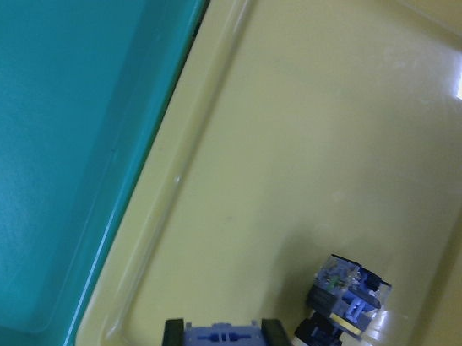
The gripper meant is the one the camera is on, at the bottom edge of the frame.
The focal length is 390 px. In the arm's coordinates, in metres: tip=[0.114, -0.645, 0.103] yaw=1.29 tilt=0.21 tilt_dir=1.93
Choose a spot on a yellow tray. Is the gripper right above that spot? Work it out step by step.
Yellow tray: pixel (307, 145)
Going straight down, the gripper lands at: (222, 343)
Error right in the picture ≈ 0.085 m
Error up in the picture ≈ 0.096 m
Picture right, in the arm's axes = (cos(yaw), sin(yaw)) = (cos(1.29), sin(1.29)) = (0.277, 0.961)
Picture up, in the arm's axes = (-sin(yaw), cos(yaw)) = (-0.961, 0.277)
Move = error right · picture right + error up · picture up = 0.085 · (0.277, 0.961) + 0.096 · (-0.961, 0.277) = (-0.069, 0.108) m
Target = tip + move = (0.114, -0.645) + (-0.069, 0.108) = (0.045, -0.537) m
Length of the move = √((-0.069)² + 0.108²) = 0.128 m
Lined up (within 0.02 m)? 0.128 ≥ 0.02, so no
